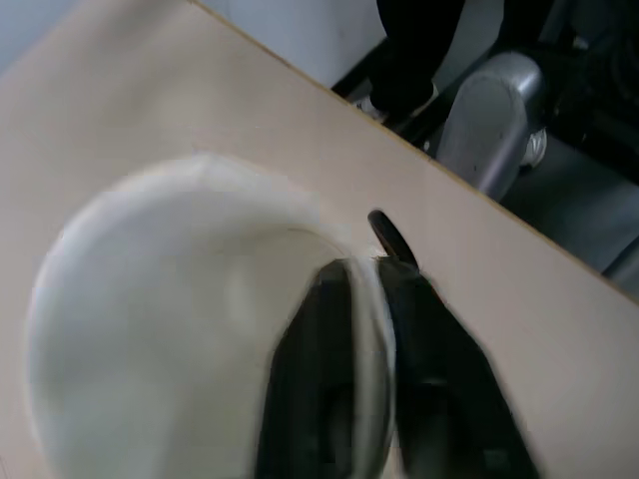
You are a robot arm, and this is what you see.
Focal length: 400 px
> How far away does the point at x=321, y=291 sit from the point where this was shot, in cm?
Around 7.1 centimetres
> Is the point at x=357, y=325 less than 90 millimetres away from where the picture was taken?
Yes
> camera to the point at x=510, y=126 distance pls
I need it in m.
Around 0.376 metres
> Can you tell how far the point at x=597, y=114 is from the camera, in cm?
Around 38.0 centimetres
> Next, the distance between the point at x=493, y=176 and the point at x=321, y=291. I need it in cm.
Around 40.8 centimetres
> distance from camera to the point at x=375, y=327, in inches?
Around 2.7 inches
